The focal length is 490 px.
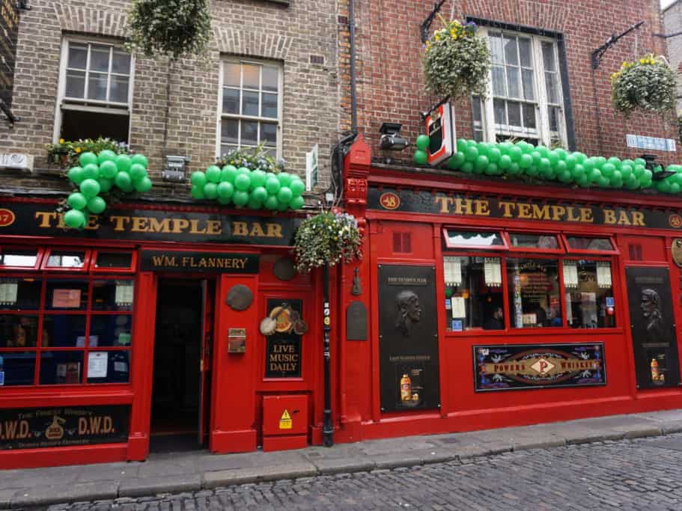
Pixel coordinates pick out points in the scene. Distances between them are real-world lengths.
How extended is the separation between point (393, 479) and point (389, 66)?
7.19 m

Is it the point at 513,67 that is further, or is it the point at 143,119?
the point at 513,67

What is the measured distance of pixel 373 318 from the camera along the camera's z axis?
8.30 m

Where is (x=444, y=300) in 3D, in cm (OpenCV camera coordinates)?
(186, 81, 882)

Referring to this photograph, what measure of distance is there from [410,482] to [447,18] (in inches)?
337

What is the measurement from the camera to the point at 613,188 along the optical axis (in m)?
9.94

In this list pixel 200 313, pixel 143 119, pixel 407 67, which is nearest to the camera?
pixel 143 119

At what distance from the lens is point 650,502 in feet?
16.7

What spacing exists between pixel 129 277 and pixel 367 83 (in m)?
5.45

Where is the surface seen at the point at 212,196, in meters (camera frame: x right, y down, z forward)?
(-1.93, -0.89, 7.33)

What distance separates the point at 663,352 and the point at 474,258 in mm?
4661

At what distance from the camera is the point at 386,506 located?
5.23 metres

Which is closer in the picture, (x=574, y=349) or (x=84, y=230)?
(x=84, y=230)

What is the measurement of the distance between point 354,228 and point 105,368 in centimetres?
430

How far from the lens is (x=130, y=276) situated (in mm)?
7447

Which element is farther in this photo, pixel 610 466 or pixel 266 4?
pixel 266 4

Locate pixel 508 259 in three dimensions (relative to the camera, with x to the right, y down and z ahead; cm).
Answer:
(321, 7, 939)

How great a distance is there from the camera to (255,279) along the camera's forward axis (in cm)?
784

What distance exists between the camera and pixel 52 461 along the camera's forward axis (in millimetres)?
6669

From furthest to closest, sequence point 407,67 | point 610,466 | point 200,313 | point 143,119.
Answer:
point 200,313 > point 407,67 > point 143,119 > point 610,466

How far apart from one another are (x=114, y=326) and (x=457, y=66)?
6835 mm

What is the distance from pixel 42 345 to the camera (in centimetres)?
706

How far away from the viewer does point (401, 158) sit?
29.6 feet
